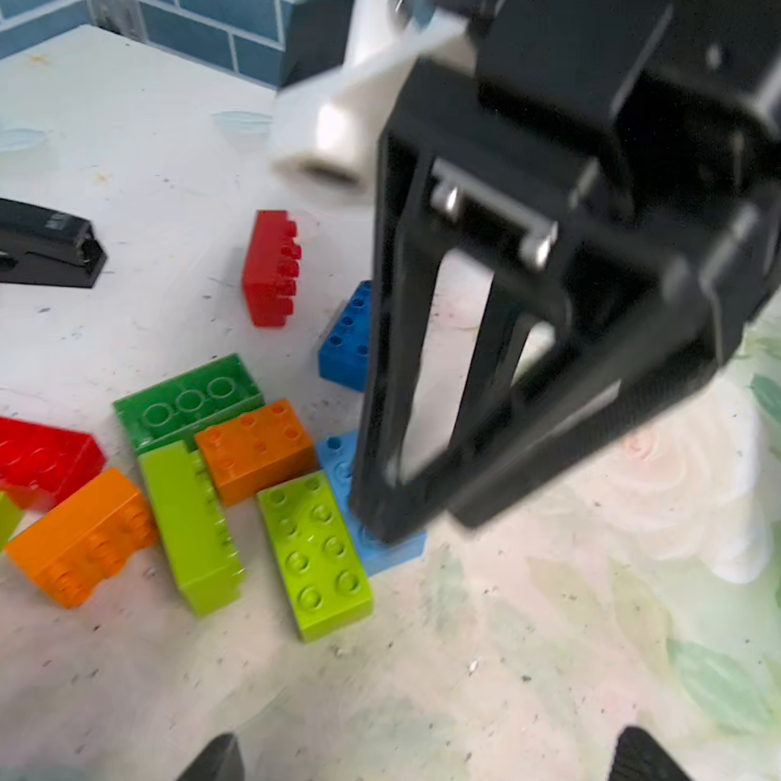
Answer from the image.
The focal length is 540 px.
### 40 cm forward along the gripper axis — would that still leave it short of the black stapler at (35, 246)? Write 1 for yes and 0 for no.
0

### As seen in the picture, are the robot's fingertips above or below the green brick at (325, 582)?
below

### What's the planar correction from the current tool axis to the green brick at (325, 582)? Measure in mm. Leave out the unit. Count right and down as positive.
[-43, 66]

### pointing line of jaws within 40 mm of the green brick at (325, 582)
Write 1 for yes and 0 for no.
0

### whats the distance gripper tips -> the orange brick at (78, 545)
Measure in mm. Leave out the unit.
181

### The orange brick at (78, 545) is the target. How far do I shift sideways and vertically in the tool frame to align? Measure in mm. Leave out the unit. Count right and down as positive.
[-137, 46]

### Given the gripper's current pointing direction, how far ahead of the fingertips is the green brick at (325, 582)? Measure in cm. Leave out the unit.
11

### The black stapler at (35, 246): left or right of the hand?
left

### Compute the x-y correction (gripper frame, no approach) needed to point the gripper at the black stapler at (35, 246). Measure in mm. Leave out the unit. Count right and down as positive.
[-223, -36]

